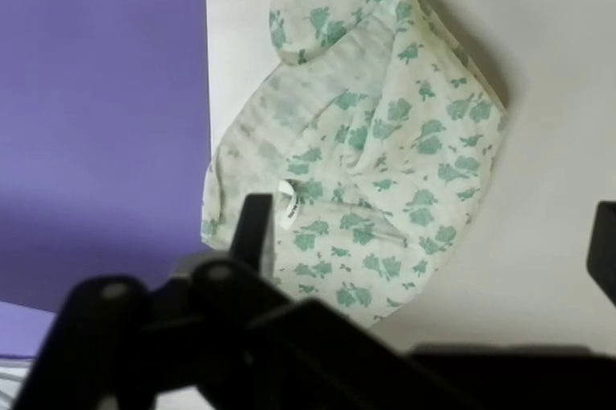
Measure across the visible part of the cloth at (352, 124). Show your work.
Actual size ≈ 15.5 cm
Endpoints: (258, 88), (489, 177)
Apparent size = √((489 − 258)² + (177 − 88)²) = 248 px
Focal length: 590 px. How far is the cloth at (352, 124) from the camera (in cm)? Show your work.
Distance = focal length × actual size / apparent size = 590 × 15.5 / 248 = 36.9 cm
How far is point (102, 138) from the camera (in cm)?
38.9
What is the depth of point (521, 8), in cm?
36.0
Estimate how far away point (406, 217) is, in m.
0.39
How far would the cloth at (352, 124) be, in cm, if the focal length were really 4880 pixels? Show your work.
Distance = focal length × actual size / apparent size = 4880 × 15.5 / 248 = 305.0 cm
